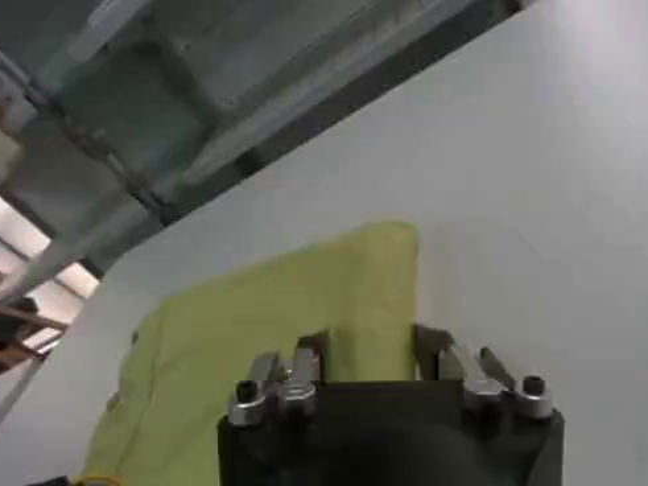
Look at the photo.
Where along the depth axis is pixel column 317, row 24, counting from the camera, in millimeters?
Estimated at 1253 millimeters.

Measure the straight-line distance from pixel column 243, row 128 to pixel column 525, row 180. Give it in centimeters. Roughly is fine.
roughly 99 centimeters

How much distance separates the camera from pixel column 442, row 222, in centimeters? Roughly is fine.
About 28 centimeters from the camera.

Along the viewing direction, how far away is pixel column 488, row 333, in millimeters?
It's about 203 millimeters away.

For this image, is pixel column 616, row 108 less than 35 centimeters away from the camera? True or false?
true

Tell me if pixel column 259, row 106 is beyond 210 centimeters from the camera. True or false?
false

